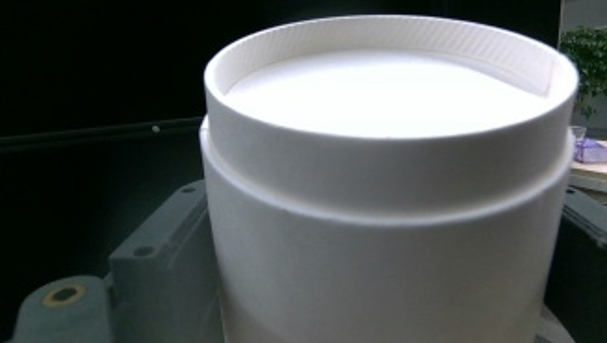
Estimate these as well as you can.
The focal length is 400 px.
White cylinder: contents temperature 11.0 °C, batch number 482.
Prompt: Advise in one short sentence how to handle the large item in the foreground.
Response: Grip it evenly on opposite sides and keep it upright.

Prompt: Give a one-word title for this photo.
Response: Cylinder

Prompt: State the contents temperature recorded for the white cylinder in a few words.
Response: 11.0 °C

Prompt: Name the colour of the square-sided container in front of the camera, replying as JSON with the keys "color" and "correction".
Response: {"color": "white", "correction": "The container is round, not square-sided."}

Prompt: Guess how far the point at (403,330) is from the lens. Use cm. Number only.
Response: 6.0

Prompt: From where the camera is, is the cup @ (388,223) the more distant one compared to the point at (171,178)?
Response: No

